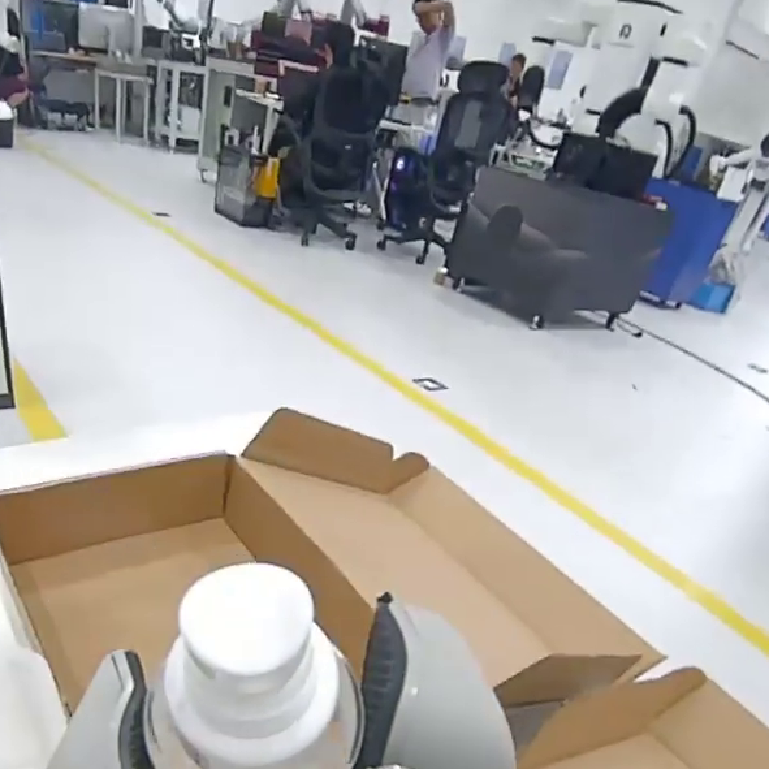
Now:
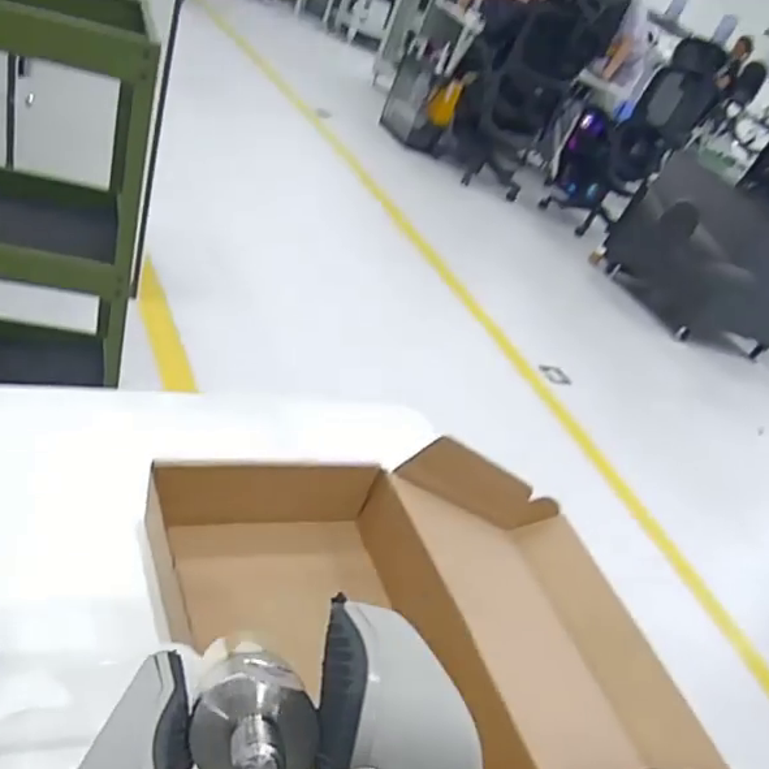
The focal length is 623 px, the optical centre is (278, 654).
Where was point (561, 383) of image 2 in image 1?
[437, 389]
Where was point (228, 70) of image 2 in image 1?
[64, 196]
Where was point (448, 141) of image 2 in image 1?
[280, 212]
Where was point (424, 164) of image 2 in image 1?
[264, 236]
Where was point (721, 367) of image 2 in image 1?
[582, 342]
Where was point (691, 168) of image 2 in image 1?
[503, 176]
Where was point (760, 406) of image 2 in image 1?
[628, 367]
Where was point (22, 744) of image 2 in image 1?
out of view
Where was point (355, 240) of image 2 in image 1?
[215, 312]
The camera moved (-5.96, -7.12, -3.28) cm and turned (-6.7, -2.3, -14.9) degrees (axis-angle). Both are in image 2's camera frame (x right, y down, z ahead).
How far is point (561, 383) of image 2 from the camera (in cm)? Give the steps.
In image 1: (437, 389)
Lens distortion: too large to triangulate
Depth ≈ 209.6 cm
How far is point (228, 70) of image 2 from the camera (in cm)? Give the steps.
In image 1: (64, 196)
Lens distortion: too large to triangulate
Depth ≈ 318.2 cm
